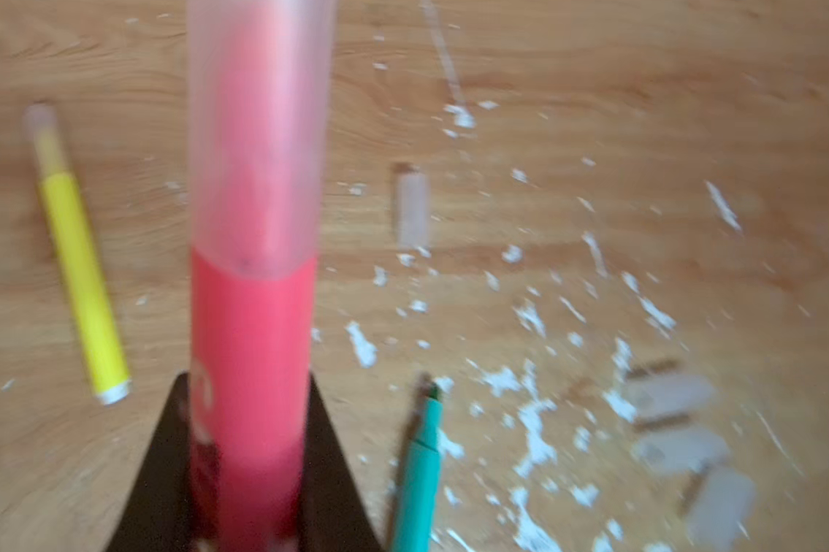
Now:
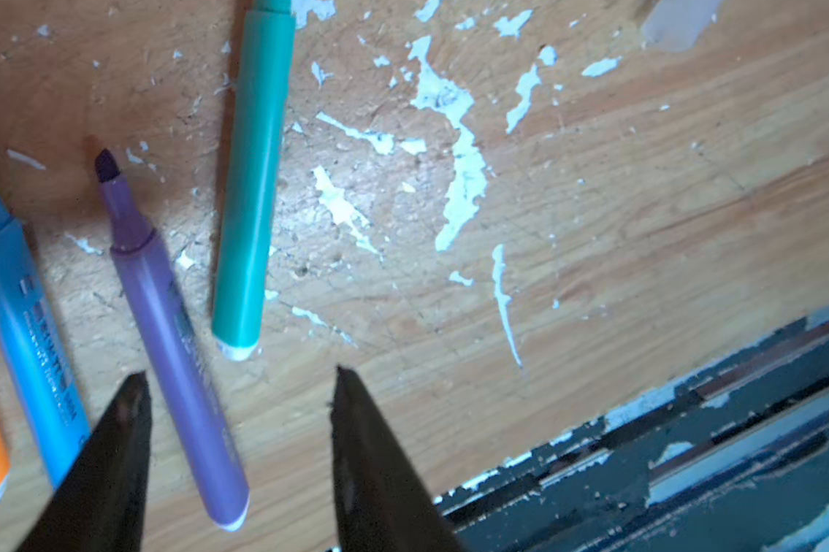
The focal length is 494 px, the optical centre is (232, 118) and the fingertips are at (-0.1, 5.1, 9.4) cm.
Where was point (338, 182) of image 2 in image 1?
out of view
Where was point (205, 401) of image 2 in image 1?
out of view
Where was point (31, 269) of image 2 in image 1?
out of view
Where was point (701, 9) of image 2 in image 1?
[729, 520]
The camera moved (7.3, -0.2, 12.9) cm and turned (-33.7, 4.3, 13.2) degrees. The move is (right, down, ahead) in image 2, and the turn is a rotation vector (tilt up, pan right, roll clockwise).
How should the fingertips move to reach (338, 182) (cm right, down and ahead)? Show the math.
Match in image 1: out of view, so can't triangulate
Estimated depth ~ 16.2 cm
Right of the camera = (x - centre x) * depth / focal length = (338 - 232) * 16.2 / 494 = 3.5 cm
Down from the camera = (y - centre y) * depth / focal length = (182 - 118) * 16.2 / 494 = 2.1 cm
From the fingertips = (right, down, depth) - fingertips = (3.5, 2.1, 16.2) - (-0.1, 5.1, 9.4) = (3.6, -3.0, 6.8) cm
Between the fingers? no
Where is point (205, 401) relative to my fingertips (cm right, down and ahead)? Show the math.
Match in image 1: out of view, so can't triangulate
Estimated depth ~ 15.3 cm
Right of the camera ~ -0.8 cm
Down from the camera ~ 8.2 cm
From the fingertips = (right, down, depth) - fingertips = (-0.8, 8.2, 15.3) - (-0.1, 5.1, 9.4) = (-0.7, 3.1, 5.9) cm
Between the fingers? no
